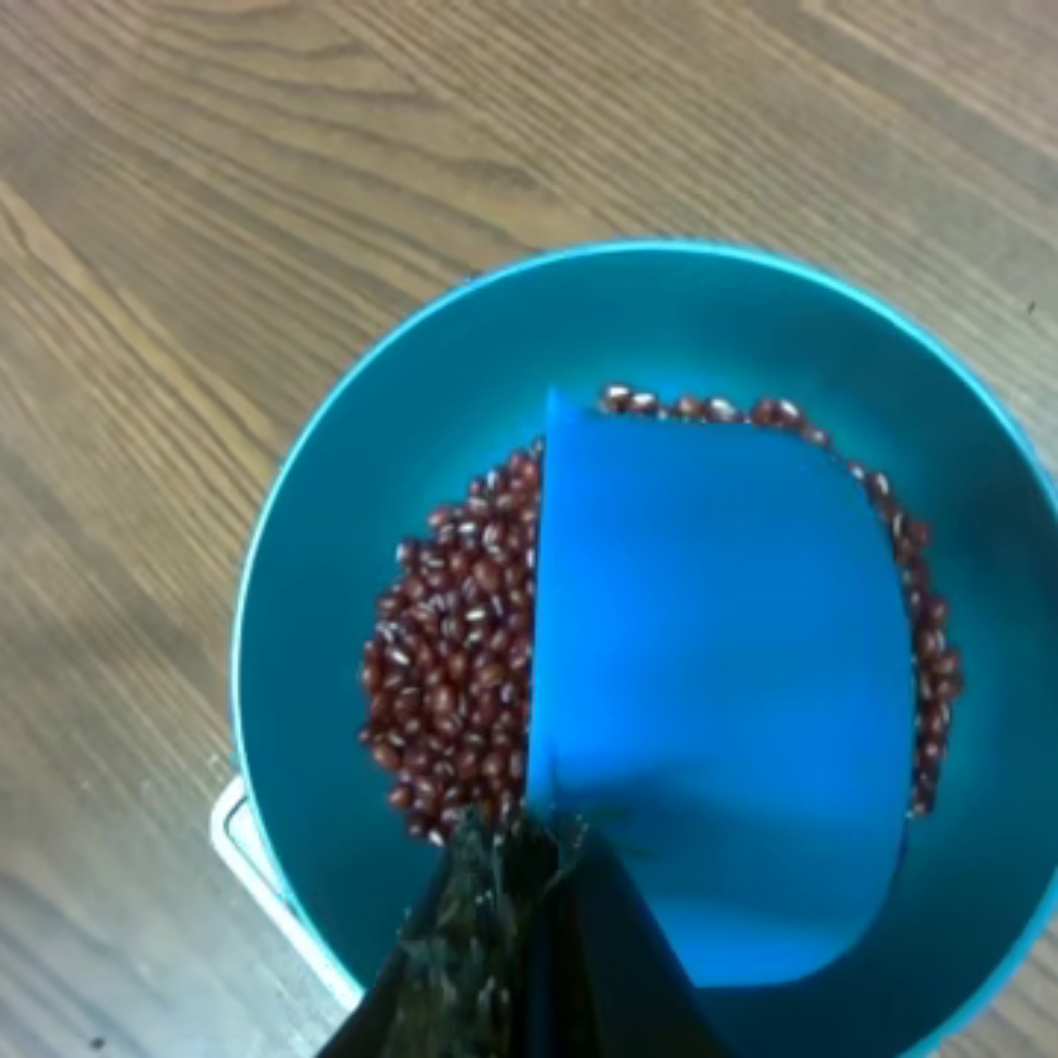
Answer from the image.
**Question:** camera-relative depth of the bowl near x=671, y=318 versus the blue scoop near x=724, y=633: farther or closer?
**Answer:** farther

**Question:** which way does the bowl near x=671, y=318 move in the image to get to the blue scoop near x=724, y=633, up or down?
**Answer:** down

**Question:** If we moved the blue scoop near x=724, y=633 instead of the camera, which way sideways would it need to go to be horizontally centred in the photo?
**Answer:** left

